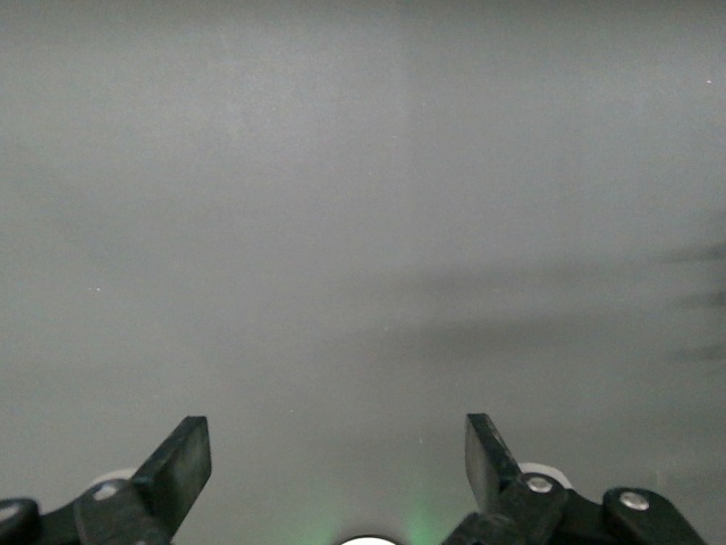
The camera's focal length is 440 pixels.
> Is the surface at (463, 50) at less than 8.2 inches from the camera?
No.
> Is the surface at (290, 363) at less than 10 inches from the camera?
No.
> Is the surface at (205, 64) at less than 38 inches from the camera?
Yes.
> Is the surface at (349, 445) at less than 63 inches from the camera?
Yes.
> Is the surface at (117, 152) at less than 11 inches from the camera?
No.
> Is the surface at (564, 472) at less than 40 inches from the camera?
Yes.
